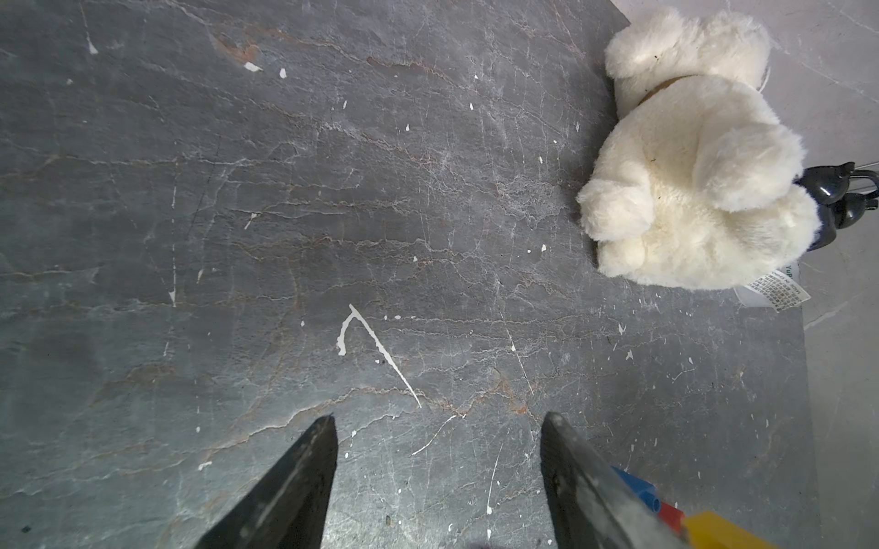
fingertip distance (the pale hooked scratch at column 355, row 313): 3.6 inches
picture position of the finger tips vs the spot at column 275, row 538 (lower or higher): higher
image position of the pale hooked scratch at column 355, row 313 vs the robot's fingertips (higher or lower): higher
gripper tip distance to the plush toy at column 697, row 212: 9.8 inches
